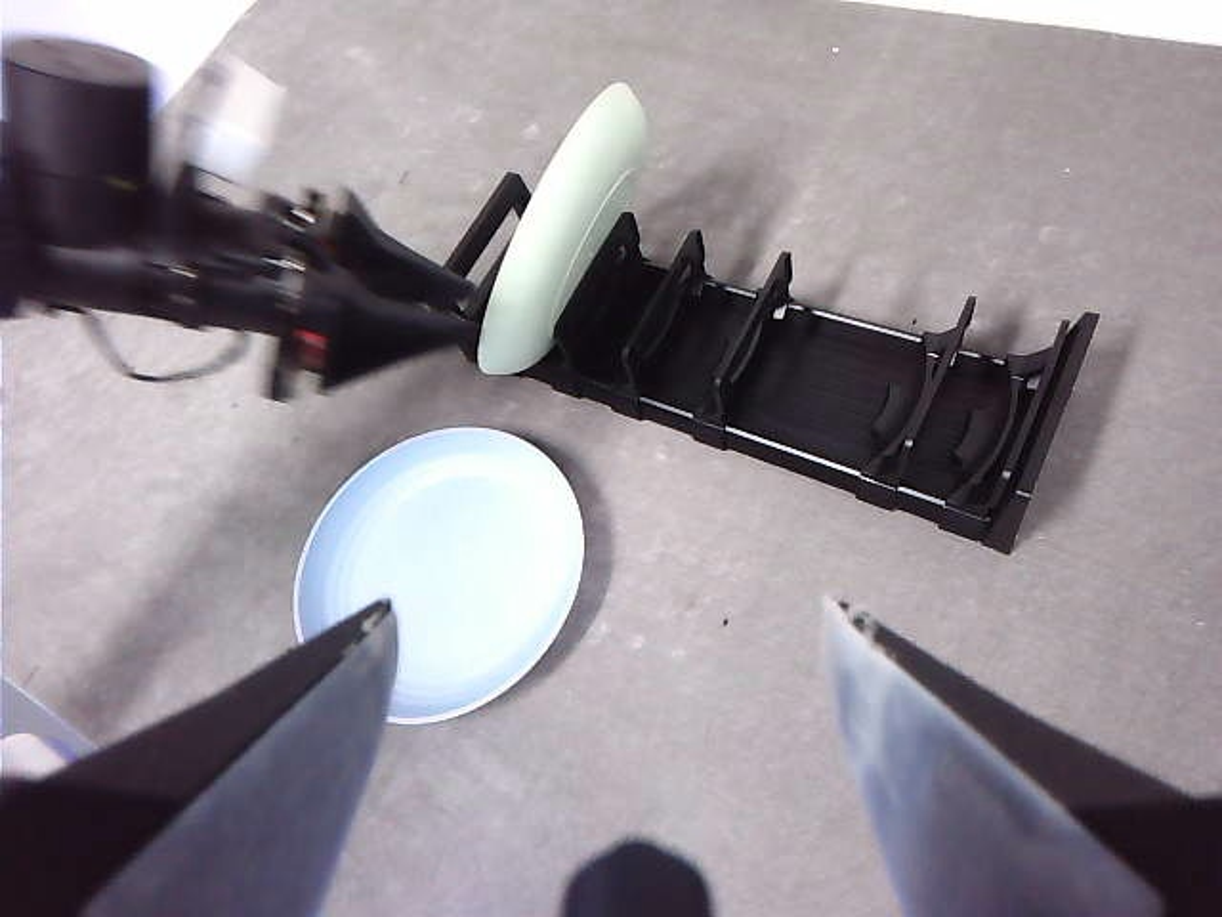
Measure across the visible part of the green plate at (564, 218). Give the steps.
Real size ≈ 18.7 cm
Opposite edges: (485, 374), (637, 96)
Size in pixels = sqrt((637 - 485)^2 + (374 - 96)^2) = 317 px
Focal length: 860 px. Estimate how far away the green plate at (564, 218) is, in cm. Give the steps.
Depth = focal length * real size / size in pixels = 860 * 18.7 / 317 = 50.7 cm
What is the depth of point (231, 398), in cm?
69.4
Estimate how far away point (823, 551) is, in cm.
52.5
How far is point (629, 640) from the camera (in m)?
0.529
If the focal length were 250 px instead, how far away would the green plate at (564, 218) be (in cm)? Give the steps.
Depth = focal length * real size / size in pixels = 250 * 18.7 / 317 = 14.7 cm
